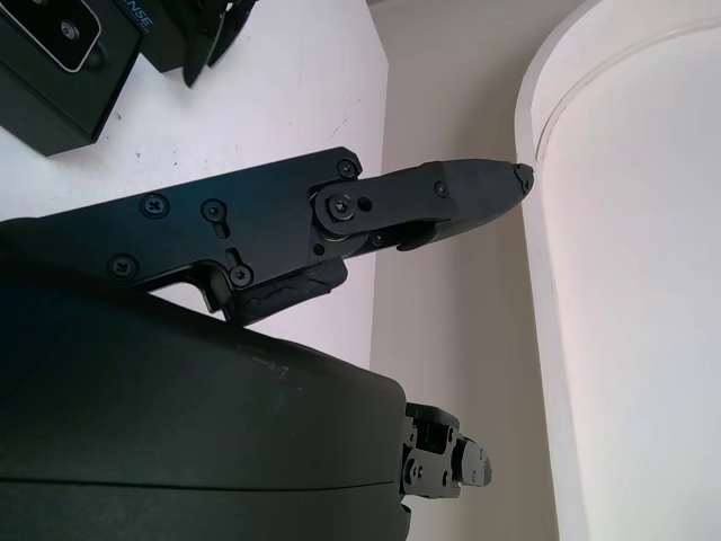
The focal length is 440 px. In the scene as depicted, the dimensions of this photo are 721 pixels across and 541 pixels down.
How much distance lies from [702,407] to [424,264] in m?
0.50

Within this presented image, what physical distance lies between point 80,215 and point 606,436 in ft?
2.71

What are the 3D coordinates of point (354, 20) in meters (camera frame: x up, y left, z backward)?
(0.437, 0.027, -0.767)

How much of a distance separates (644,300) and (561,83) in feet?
1.65

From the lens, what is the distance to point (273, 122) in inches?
18.65

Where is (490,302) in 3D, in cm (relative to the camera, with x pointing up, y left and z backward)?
(-5.5, -21.6, -79.3)

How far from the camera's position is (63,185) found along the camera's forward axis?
0.25 metres

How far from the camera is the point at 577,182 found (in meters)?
0.90

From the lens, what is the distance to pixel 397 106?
3.255ft

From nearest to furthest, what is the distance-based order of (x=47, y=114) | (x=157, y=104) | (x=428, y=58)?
(x=47, y=114)
(x=157, y=104)
(x=428, y=58)

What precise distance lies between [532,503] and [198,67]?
714mm

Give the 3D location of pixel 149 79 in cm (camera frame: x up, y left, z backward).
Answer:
(13.5, 15.5, -30.8)

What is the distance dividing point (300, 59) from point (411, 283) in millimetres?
443

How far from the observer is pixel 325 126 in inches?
24.24

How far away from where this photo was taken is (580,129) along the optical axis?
94.7 centimetres

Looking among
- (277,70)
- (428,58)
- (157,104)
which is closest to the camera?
(157,104)

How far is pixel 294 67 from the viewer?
20.83 inches

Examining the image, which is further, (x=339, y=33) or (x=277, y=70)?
(x=339, y=33)

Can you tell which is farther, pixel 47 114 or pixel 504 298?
pixel 504 298

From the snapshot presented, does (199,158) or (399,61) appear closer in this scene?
(199,158)

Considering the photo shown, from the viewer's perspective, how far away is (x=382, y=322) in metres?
0.83

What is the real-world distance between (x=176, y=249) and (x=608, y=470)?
81.4 cm

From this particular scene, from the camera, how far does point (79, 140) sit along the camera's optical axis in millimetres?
220
